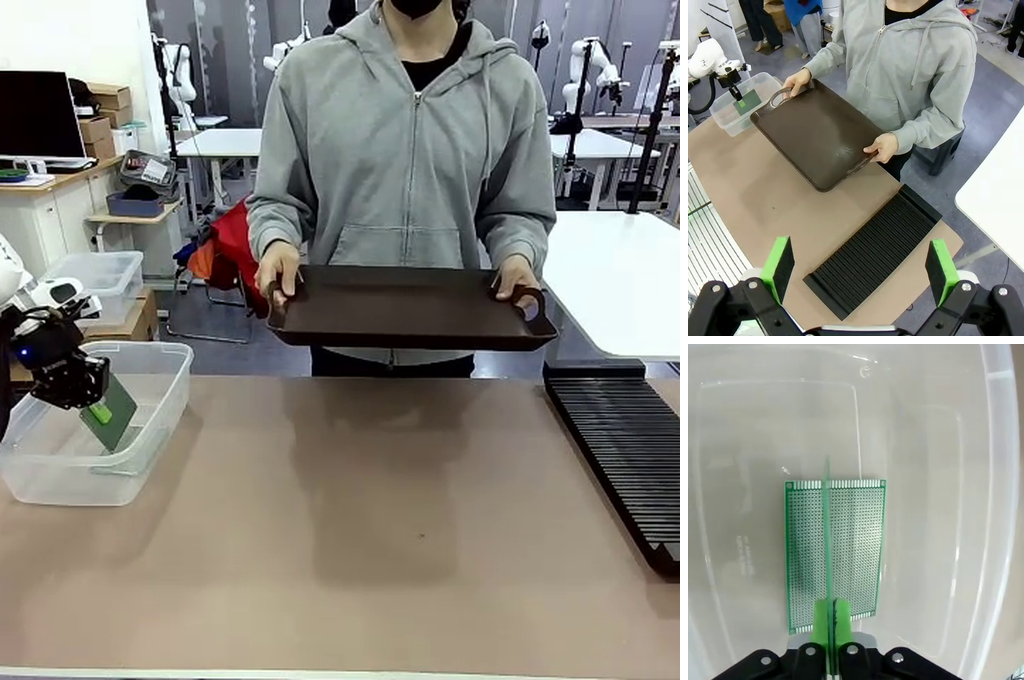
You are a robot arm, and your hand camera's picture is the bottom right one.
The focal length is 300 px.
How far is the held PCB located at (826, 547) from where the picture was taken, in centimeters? 20.9
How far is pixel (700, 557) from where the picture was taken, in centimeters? 17.5
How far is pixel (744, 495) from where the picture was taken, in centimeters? 18.2
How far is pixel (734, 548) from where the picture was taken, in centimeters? 18.5
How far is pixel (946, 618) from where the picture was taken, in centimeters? 30.7
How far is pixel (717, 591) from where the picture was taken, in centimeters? 18.4
